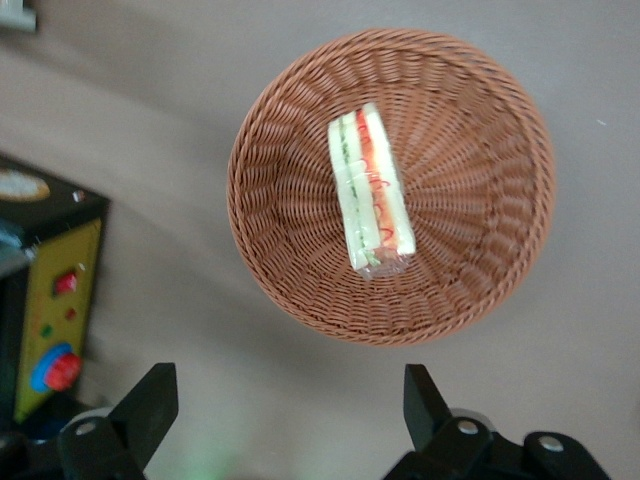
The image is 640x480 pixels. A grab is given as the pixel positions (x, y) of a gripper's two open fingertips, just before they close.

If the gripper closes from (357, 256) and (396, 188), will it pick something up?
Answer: No

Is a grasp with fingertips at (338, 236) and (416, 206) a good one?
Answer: Yes

